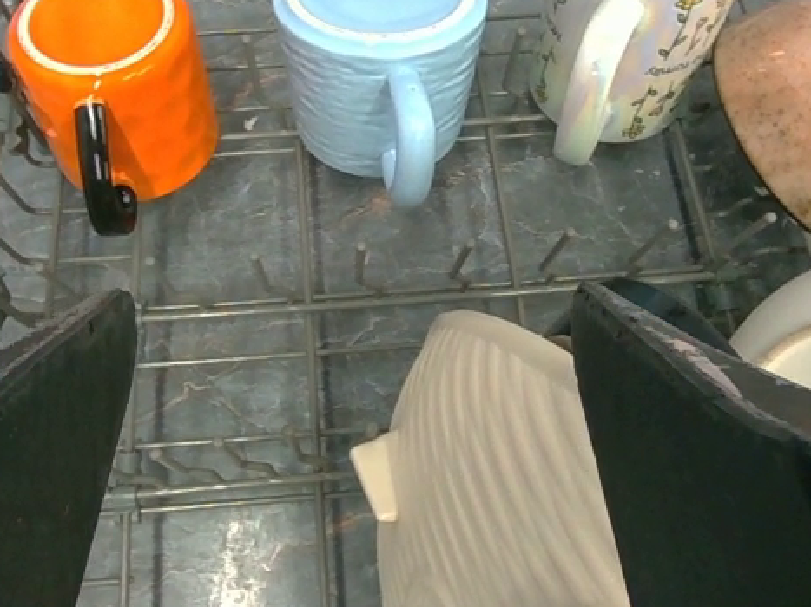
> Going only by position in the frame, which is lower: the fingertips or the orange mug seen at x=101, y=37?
the fingertips
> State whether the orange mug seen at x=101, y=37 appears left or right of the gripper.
left
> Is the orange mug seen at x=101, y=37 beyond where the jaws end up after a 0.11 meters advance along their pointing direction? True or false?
true
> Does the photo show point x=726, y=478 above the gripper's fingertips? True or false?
false
